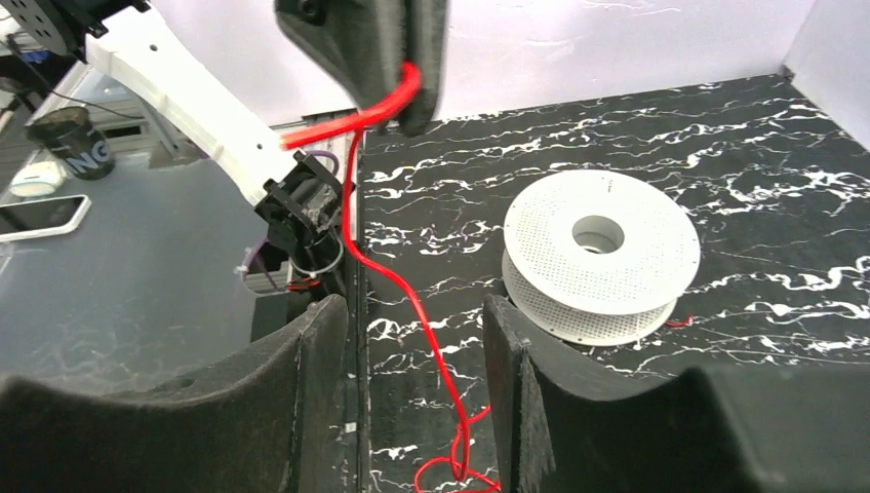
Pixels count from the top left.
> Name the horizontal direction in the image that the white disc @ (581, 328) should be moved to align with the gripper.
left
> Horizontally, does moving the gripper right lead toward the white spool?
yes
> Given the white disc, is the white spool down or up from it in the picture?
up
